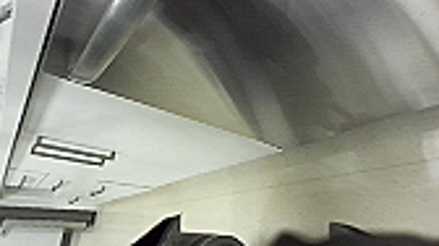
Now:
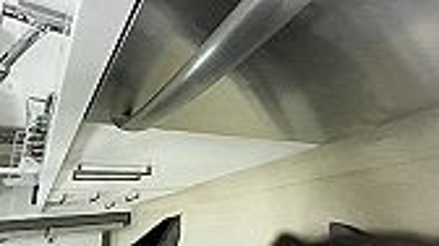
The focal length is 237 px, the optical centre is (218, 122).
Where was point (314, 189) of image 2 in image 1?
[275, 194]
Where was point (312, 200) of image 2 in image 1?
[272, 205]
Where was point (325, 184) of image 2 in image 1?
[285, 190]
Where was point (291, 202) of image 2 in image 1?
[252, 207]
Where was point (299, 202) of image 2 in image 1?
[259, 207]
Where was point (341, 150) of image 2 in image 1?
[303, 157]
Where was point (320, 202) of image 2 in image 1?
[278, 208]
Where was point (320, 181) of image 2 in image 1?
[281, 187]
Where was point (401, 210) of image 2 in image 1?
[350, 218]
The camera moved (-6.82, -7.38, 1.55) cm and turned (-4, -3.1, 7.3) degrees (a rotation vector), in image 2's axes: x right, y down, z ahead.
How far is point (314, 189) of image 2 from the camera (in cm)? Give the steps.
Same point in image 1: (275, 194)
Lens distortion: small
Without the rotation = (275, 194) rotated by (4, 3.1, -7.3) degrees = (295, 169)
Parallax in y = 169 - 189 = -20 px
Pixels from centre = 169 - 122 = 47 px
Depth = (focal length × move down - pixels from centre × move ahead) / parallax = (237 × (-7.38) - 47 × 1.55) / (-20) = (-1749.06 - 72.85) / (-20) = -1821.91 / (-20) = 91.1 cm
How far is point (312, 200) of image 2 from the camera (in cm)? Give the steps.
Same point in image 1: (272, 205)
Lens distortion: small
Without the rotation = (272, 205) rotated by (4, 3.1, -7.3) degrees = (293, 180)
Parallax in y = 180 - 200 = -20 px
Pixels from centre = 180 - 122 = 58 px
Depth = (focal length × move down - pixels from centre × move ahead) / parallax = (237 × (-7.38) - 58 × 1.55) / (-20) = (-1749.06 - 89.9) / (-20) = -1838.96 / (-20) = 91.9 cm
